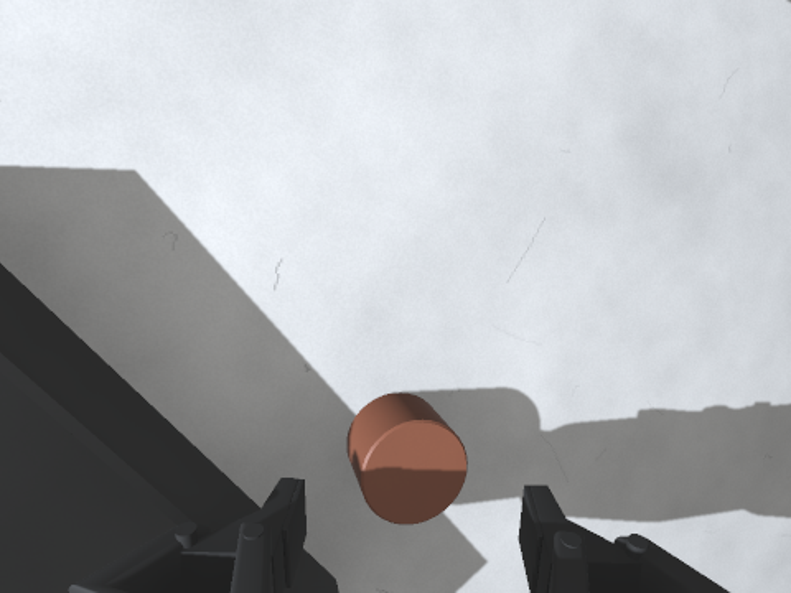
wrist-cam TCP alignment to the cylinder at (x=406, y=458) ... 0.002 m to the left / 0.008 m up
the cylinder at (x=406, y=458) ahead of fingertips along the approach axis ... 0.012 m
Up/down to aim the gripper at point (x=401, y=328) (camera frame) ... up
point (x=659, y=190) lateral side relative to the gripper ... right
